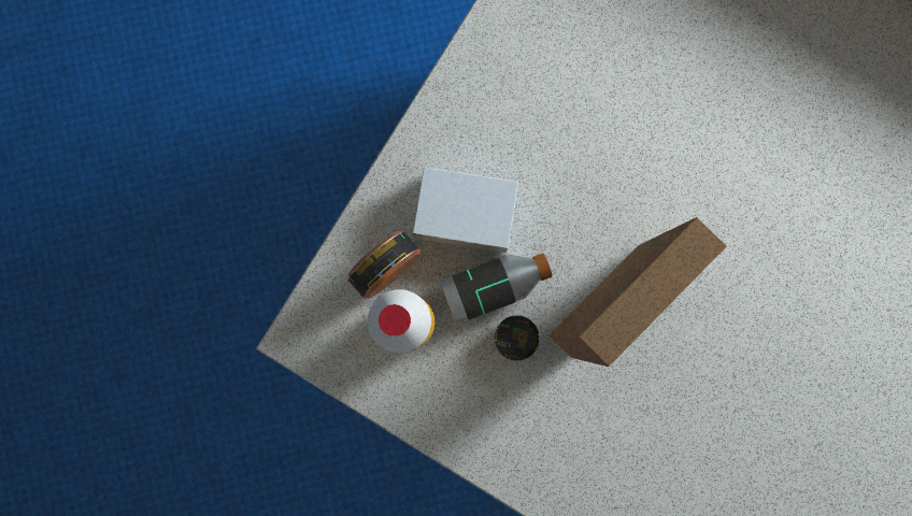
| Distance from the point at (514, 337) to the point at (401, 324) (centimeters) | 24 |
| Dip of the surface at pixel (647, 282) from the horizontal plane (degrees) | 0 |
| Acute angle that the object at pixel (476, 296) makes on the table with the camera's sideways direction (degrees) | 21 |
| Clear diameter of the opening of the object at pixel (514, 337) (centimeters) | 5 |
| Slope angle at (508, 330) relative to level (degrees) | 0 |
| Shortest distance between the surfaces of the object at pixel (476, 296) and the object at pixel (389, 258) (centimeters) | 4 |
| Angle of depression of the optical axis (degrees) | 85 |
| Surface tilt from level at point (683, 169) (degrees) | 0 |
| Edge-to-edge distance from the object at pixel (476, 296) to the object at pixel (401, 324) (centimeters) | 2 |
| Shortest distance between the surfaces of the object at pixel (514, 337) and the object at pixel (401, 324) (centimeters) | 7 |
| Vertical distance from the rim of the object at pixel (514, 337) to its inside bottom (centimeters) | 2 |
